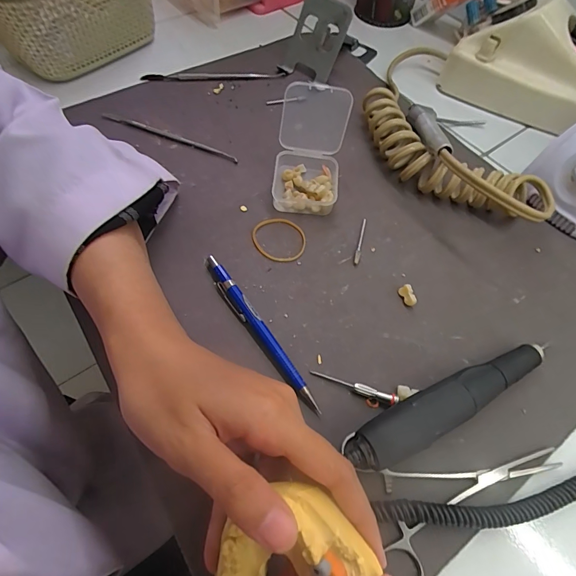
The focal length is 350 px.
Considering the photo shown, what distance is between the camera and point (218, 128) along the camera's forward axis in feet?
1.166

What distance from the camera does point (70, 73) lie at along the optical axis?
1.245 ft

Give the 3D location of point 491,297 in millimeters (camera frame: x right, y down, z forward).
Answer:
(161, 7, 281)

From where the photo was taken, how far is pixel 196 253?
283 millimetres

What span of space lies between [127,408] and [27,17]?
1.219 ft

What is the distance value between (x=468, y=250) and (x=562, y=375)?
4.50 inches

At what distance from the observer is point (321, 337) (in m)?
0.259

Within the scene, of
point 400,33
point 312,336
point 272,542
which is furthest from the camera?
point 400,33

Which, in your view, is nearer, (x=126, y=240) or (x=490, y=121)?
(x=126, y=240)

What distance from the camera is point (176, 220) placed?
0.297 m

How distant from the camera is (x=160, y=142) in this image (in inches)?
13.58

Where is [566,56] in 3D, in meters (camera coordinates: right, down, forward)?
(0.270, -0.224, 0.343)

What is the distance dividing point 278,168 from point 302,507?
26.8cm

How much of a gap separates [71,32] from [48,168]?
24.1 centimetres

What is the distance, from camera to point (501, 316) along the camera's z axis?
0.273m

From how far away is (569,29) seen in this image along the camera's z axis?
0.341 meters

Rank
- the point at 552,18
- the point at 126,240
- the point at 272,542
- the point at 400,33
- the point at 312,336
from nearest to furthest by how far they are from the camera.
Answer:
the point at 272,542 → the point at 126,240 → the point at 312,336 → the point at 552,18 → the point at 400,33

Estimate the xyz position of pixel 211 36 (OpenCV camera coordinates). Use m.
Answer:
(-0.098, -0.319, 0.451)

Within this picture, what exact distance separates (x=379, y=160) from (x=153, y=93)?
0.251 meters

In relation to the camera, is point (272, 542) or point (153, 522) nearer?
point (272, 542)

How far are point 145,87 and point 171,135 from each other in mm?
92

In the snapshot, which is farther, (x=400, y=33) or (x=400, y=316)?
(x=400, y=33)

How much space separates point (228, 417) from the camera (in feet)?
0.513
